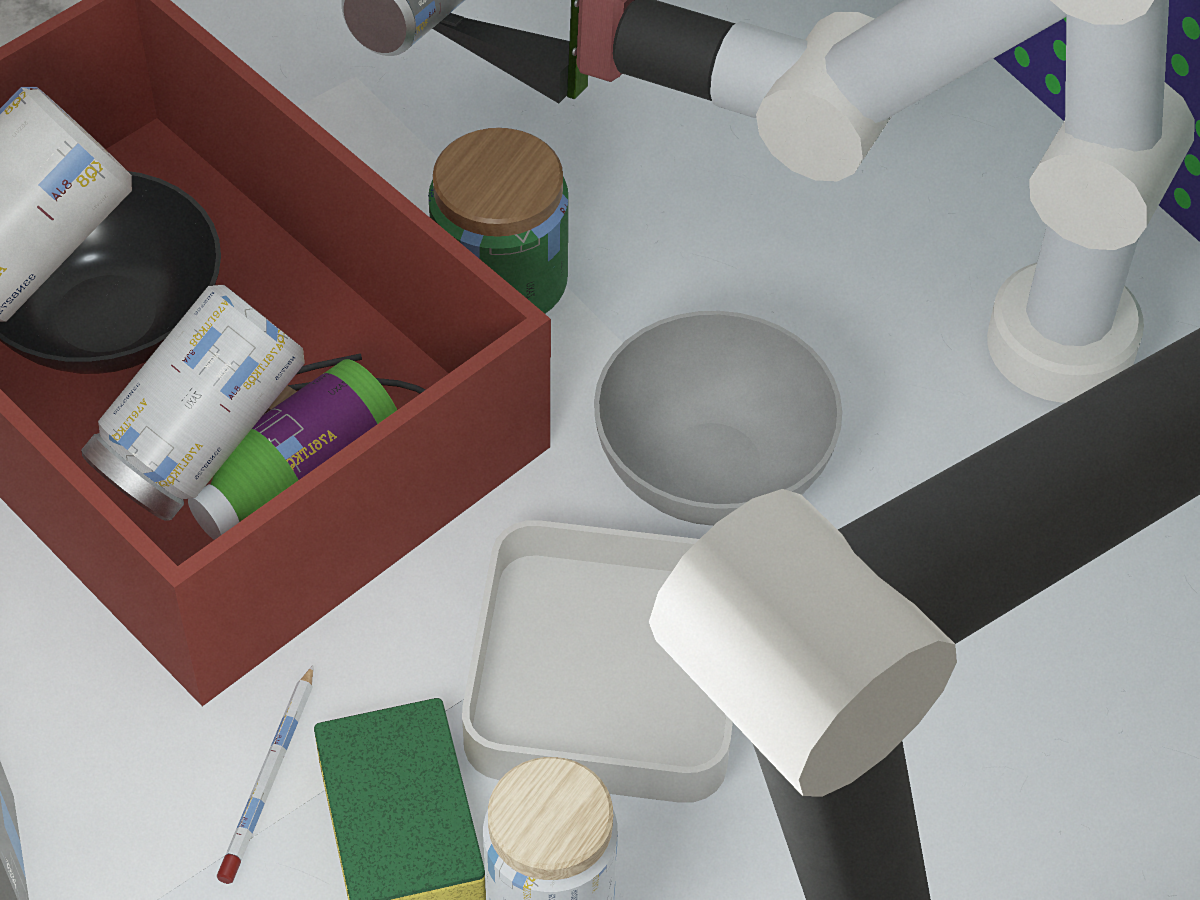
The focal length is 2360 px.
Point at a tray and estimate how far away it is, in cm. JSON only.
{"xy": [588, 665], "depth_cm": 131.2}
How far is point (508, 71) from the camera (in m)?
1.491
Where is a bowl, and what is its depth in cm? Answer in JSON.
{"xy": [121, 285], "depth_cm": 146.3}
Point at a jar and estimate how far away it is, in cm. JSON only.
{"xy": [507, 208], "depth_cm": 138.3}
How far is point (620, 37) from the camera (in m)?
1.425
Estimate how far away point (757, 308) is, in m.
1.471
